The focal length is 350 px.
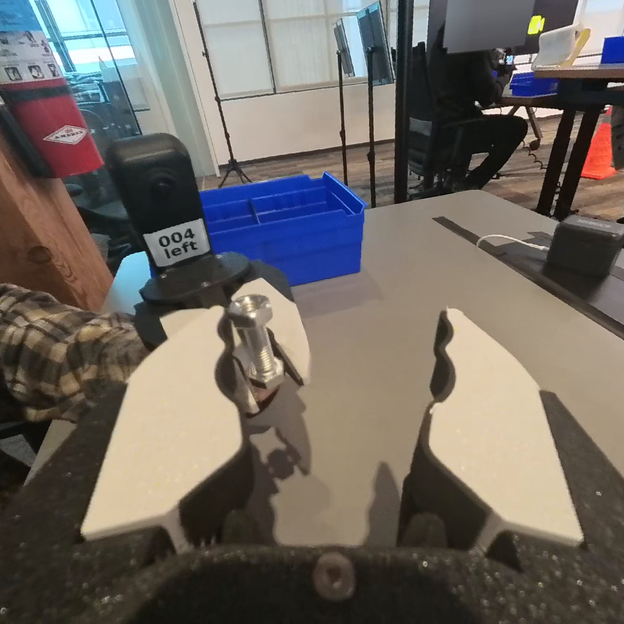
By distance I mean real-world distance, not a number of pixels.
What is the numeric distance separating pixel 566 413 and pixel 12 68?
31.84 inches

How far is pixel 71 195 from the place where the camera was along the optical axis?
6.888 feet

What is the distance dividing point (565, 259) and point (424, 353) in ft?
0.90

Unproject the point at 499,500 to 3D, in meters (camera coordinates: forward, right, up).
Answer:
(0.058, 0.034, -0.034)

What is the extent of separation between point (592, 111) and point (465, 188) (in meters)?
0.78

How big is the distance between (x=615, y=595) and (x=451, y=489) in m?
0.03

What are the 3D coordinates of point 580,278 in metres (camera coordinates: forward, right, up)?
(0.445, 0.361, 0.042)

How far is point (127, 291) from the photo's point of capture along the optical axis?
1.901ft

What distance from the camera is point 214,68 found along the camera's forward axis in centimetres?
426.5

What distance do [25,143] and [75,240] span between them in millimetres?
193

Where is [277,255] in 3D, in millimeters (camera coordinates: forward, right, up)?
(485, -41, 72)

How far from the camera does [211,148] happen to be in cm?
439.0

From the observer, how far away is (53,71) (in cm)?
62.3

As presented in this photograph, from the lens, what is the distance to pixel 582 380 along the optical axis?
308 mm

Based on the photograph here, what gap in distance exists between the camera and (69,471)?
0.07 m

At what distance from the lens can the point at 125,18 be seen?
12.276 ft

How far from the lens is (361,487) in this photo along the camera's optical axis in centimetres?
25.6

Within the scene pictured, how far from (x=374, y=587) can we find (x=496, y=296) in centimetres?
46.0
